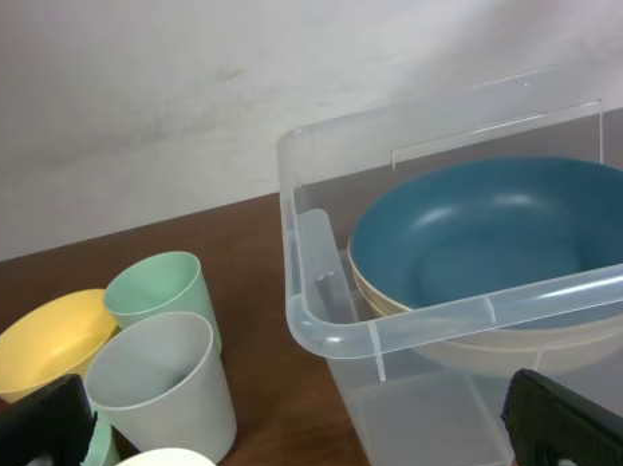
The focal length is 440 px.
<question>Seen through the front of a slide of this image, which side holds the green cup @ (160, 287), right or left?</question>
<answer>left</answer>
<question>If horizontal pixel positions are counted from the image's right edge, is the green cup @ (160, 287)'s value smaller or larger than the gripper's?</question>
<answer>larger</answer>
